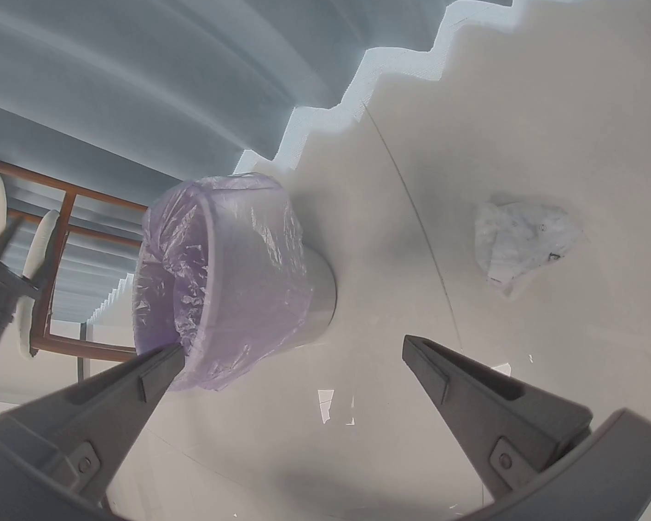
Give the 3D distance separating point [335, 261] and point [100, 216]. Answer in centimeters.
Around 79.9 centimeters.
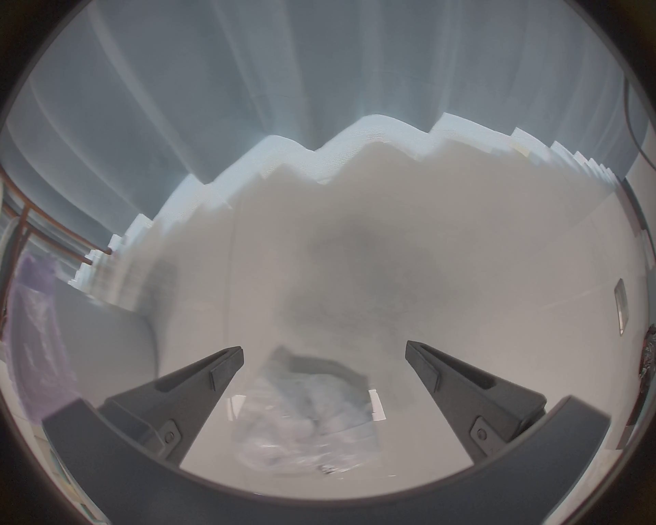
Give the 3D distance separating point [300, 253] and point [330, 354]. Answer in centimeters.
Around 12.0 centimeters.
